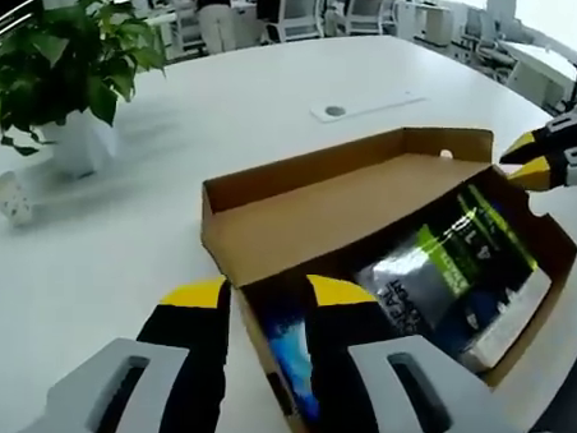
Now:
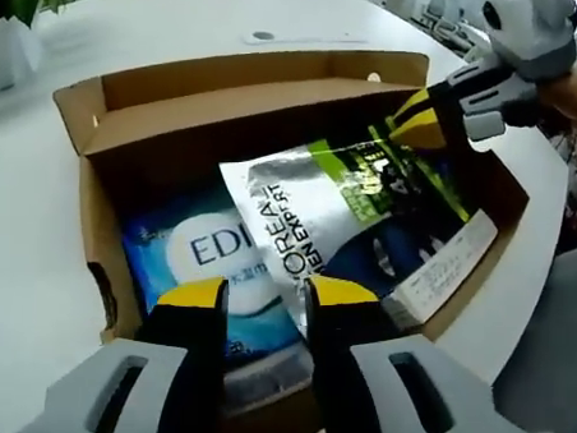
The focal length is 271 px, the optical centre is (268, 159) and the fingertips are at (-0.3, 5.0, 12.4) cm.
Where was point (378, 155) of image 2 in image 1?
[468, 228]
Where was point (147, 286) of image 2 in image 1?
[291, 371]
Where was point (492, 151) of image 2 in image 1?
[548, 214]
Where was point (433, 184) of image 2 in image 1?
[511, 241]
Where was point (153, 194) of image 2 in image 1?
[286, 299]
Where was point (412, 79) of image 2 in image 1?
[482, 156]
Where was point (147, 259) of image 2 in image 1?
[283, 349]
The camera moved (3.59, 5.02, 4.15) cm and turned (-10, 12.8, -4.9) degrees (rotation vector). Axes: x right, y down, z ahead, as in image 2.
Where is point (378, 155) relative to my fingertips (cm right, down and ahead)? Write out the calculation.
Match in image 1: (468, 228)
Lens distortion: too large to triangulate
Depth ≈ 19.3 cm
Right of the camera ≈ 8.3 cm
Down from the camera ≈ -0.3 cm
Offset = (right, down, depth) - fingertips = (8.3, -0.3, 19.3) - (-0.3, 5.0, 12.4) = (8.6, -5.3, 6.9) cm
Between the fingers? no
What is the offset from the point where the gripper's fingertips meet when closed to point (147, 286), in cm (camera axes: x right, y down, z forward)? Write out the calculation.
Match in image 1: (291, 371)
Lens distortion: too large to triangulate
Depth ≈ 12.9 cm
Right of the camera ≈ -6.8 cm
Down from the camera ≈ 7.1 cm
Offset = (right, down, depth) - fingertips = (-6.8, 7.1, 12.9) - (-0.3, 5.0, 12.4) = (-6.5, 2.1, 0.5) cm
Between the fingers? no
